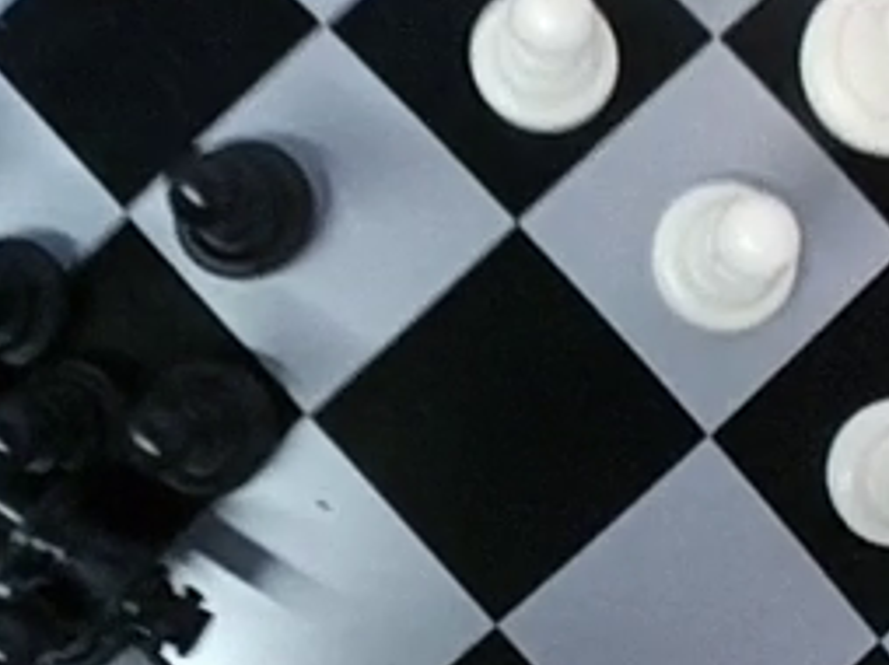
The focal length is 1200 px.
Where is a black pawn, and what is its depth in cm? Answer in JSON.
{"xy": [239, 201], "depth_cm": 12.8}
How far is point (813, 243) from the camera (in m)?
0.123
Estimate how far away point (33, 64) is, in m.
0.140
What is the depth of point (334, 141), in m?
0.133
